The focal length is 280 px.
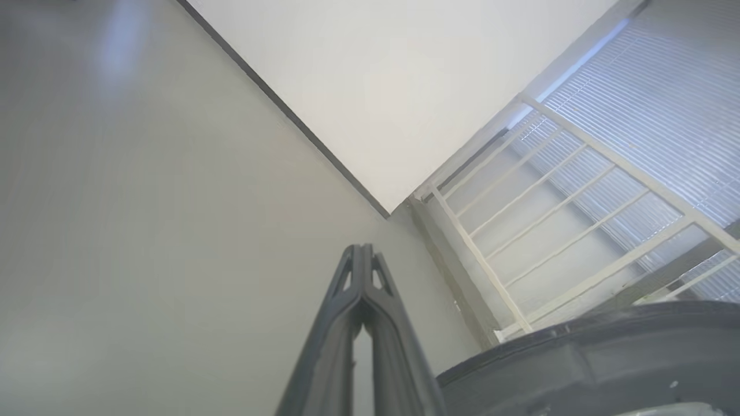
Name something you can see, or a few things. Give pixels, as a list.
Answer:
- thin dark baseboard (277, 103)
- ribbed pale blue panel (665, 115)
- white wall (404, 75)
- white barred railing (481, 257)

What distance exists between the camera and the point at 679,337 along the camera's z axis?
200 millimetres

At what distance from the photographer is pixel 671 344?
0.655 feet
